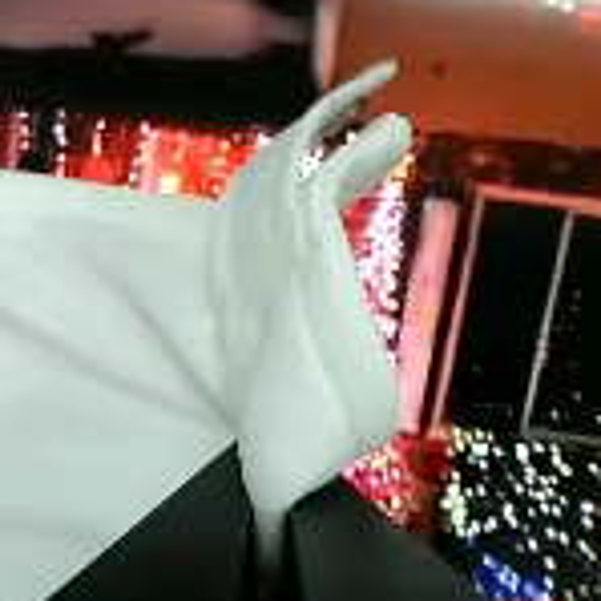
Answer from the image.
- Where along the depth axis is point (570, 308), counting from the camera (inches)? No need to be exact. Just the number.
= 13
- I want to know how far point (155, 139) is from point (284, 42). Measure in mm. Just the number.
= 59
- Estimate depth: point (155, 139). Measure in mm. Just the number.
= 347
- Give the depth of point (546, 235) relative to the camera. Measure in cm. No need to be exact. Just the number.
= 33
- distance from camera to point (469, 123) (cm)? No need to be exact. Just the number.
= 33
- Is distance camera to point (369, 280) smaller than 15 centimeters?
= nope
